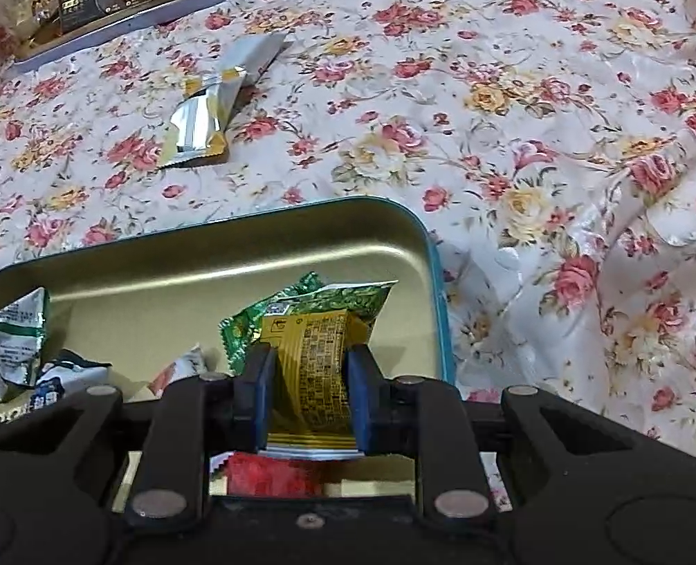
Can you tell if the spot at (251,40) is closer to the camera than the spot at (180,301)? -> No
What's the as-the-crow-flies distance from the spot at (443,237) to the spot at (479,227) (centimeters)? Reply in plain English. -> It comes to 1.9cm.
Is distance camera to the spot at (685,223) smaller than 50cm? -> Yes
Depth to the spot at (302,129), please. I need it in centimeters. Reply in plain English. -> Roughly 31.5cm.
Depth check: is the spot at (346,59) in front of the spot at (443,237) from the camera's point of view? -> No
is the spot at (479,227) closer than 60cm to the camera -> Yes
